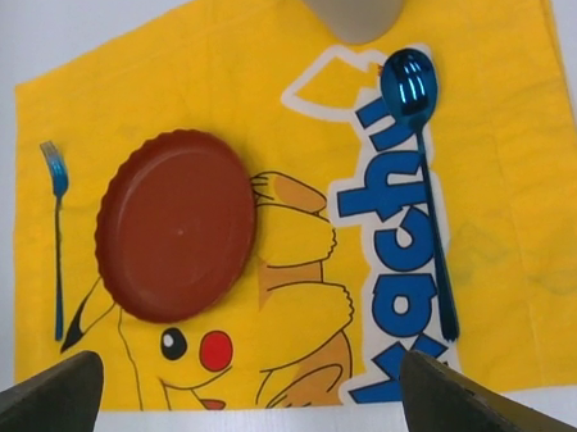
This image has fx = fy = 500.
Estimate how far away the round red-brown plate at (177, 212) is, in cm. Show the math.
Actual span ~ 17.4 cm
Edges: (175, 131), (175, 321)
Apparent span = 321 - 131 = 190 px
Distance = focal length * actual span / apparent span = 500 * 17.4 / 190 = 45.8 cm
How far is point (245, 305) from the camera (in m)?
0.414
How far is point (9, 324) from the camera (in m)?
0.564
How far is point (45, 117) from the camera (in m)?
0.571
